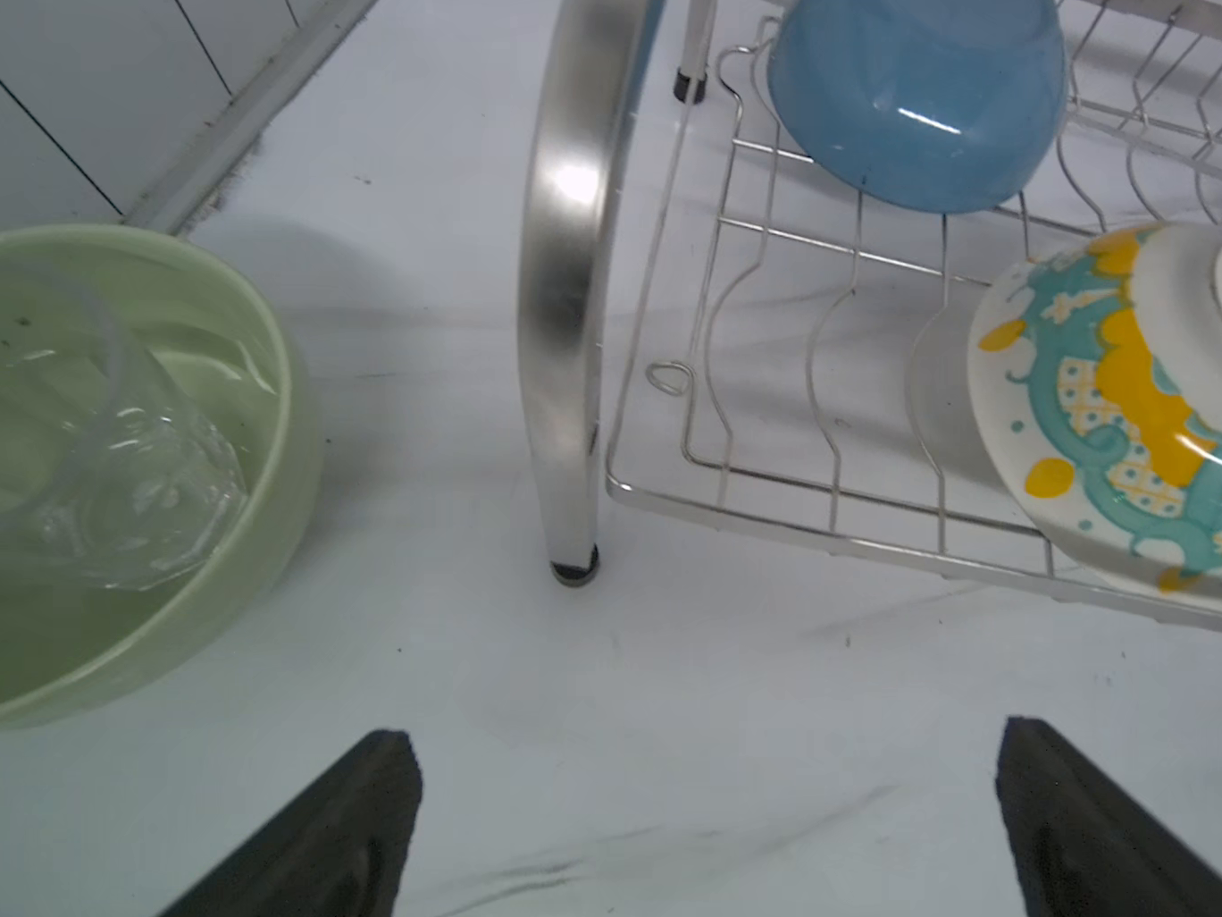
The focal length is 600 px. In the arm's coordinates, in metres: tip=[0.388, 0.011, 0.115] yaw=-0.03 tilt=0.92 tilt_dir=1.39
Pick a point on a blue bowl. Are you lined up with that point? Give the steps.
Blue bowl: pixel (917, 54)
Going straight down, the gripper lands at: (621, 729)
Offset right in the picture ≈ 0.079 m
Offset up in the picture ≈ 0.187 m
Picture right, in the arm's axes = (cos(yaw), sin(yaw)) = (cos(-0.03), sin(-0.03)) = (1.000, -0.030)
Picture up, in the arm's axes = (-sin(yaw), cos(yaw)) = (0.030, 1.000)
Move = offset right · picture right + offset up · picture up = 0.079 · (1.000, -0.030) + 0.187 · (0.030, 1.000) = (0.085, 0.185) m
Target = tip + move = (0.388, 0.011) + (0.085, 0.185) = (0.473, 0.196) m
Length of the move = √(0.085² + 0.185²) = 0.204 m
Lined up (within 0.02 m)? 0.204 ≥ 0.02, so no
